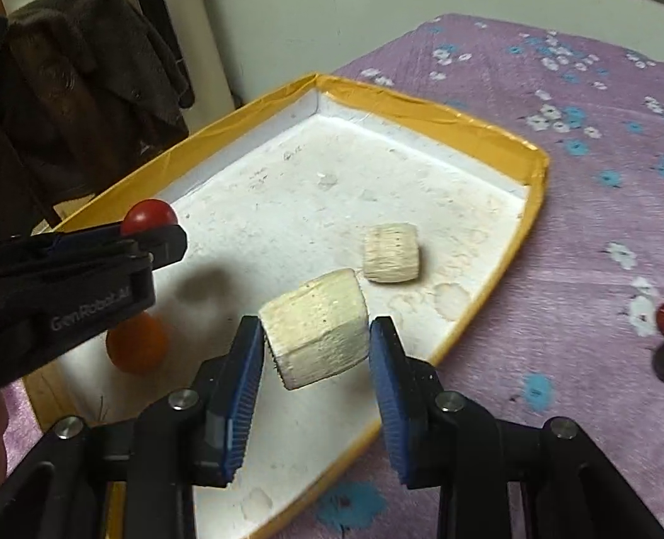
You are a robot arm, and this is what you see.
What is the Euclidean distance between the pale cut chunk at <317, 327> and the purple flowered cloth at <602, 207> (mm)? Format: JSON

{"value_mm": 238}

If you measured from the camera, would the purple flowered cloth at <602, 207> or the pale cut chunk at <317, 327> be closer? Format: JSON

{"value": "pale cut chunk"}

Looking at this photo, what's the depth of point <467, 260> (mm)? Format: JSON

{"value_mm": 215}

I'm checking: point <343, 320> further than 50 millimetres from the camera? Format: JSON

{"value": true}

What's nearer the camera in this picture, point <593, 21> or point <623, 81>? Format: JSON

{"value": "point <623, 81>"}

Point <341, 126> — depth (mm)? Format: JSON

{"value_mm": 315}

